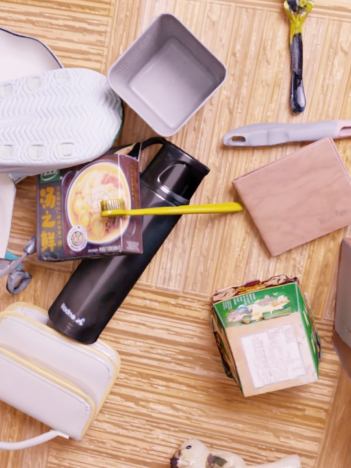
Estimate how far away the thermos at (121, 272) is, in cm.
68.5
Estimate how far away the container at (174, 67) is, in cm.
61.8
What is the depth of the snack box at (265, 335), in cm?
65.6
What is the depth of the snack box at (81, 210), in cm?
64.9
